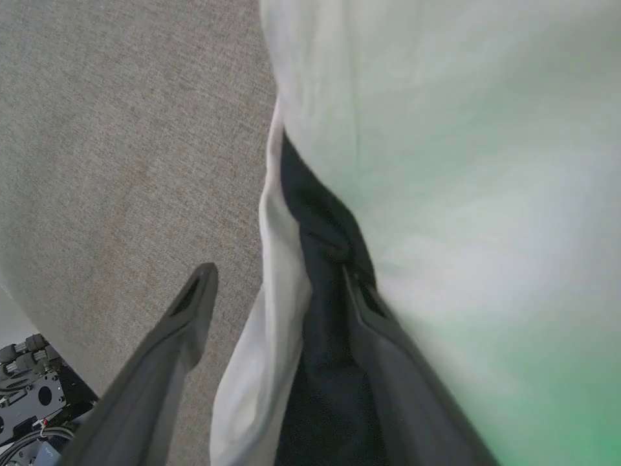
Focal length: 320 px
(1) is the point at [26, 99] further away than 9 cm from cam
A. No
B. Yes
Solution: B
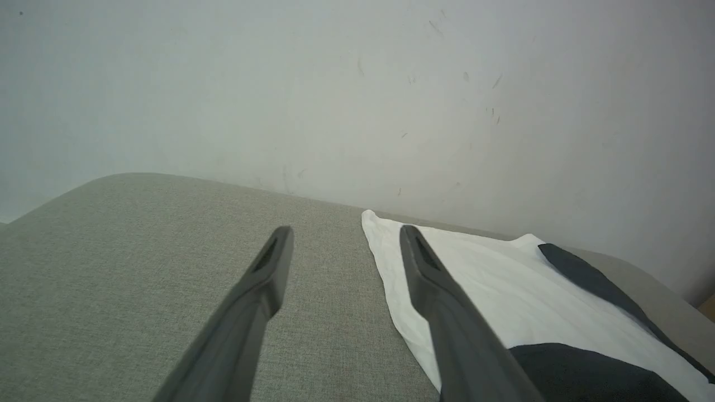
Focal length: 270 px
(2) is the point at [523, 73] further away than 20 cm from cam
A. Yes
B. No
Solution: A
